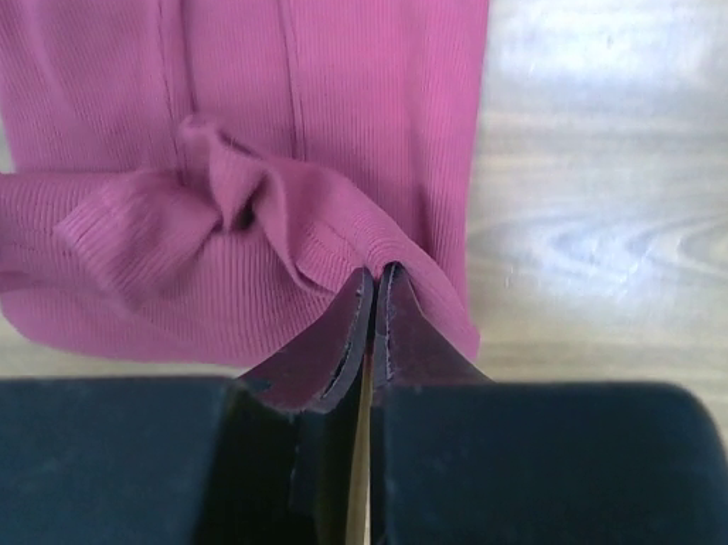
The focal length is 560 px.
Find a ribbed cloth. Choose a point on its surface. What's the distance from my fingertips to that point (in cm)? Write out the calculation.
Where the fingertips would meet: at (379, 281), depth ≈ 14.9 cm
Ribbed cloth: at (237, 50), depth ≈ 20.7 cm
Forward = object depth - fingertip depth = 20.7 - 14.9 = 5.8 cm
Right of the fingertips ≈ -5.5 cm
Down from the fingertips ≈ -7.8 cm
Straight-line distance = √(forward² + right² + down²) = √(5.8² + (-5.5)² + (-7.8)²) = 11.2 cm
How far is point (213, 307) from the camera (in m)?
0.175
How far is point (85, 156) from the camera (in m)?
0.213
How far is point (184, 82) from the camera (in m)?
0.208
